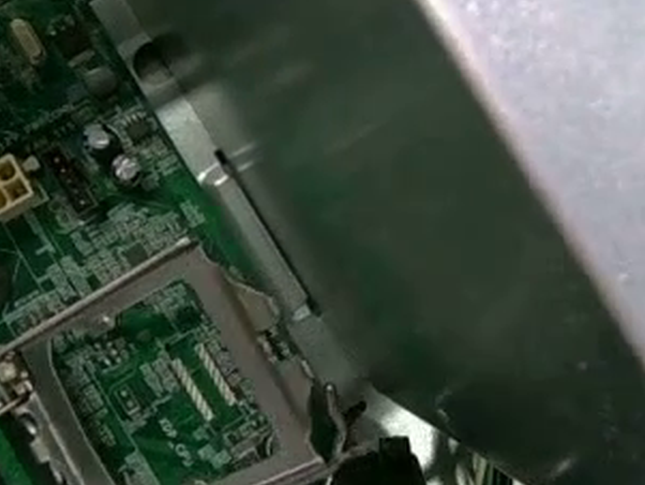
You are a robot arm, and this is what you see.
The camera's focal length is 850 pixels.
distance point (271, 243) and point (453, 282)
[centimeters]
11.6 centimeters
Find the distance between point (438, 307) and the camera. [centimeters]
9.1 centimeters
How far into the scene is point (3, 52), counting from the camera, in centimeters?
18.3 centimeters
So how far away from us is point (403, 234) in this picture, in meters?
0.086 meters
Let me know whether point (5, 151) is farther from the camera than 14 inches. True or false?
false
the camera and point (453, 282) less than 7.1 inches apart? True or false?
true
